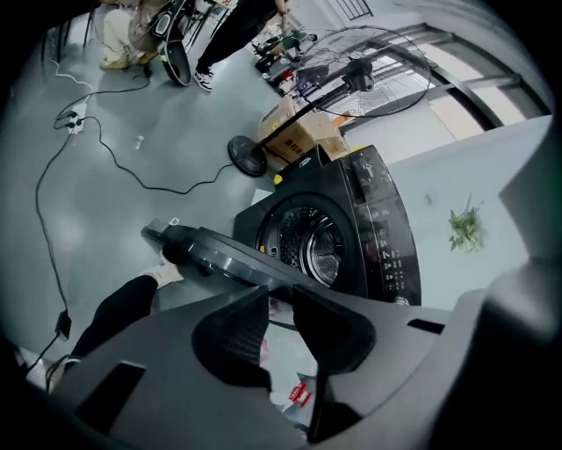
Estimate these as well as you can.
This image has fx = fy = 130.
Please report the distance between the lens and the black front-loading washing machine seen at (x=363, y=224).

13.0 inches.

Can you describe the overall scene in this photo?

A wide-angle view, seen past dark gripper parts, shows an indoor room with a smooth grey floor and a dark front-loading washing machine. A standing fan and cardboard boxes are near the machine, and cables run across the floor. People's legs are visible in the background, and there is a green plant on the other side.

How far back from the lens is the spot at pixel (x=262, y=129)?

47.9 inches.

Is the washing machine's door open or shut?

The washing machine's door is open.

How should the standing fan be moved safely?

Unplug it, then hold it by the pole.

Estimate how far the black front-loading washing machine seen at (x=363, y=224) lies from the steel drum seen at (x=320, y=246) in the physical scene.

22.7 inches.

Could you check if the steel drum seen at (x=320, y=246) is closer to the camera than 80 inches?

Yep.

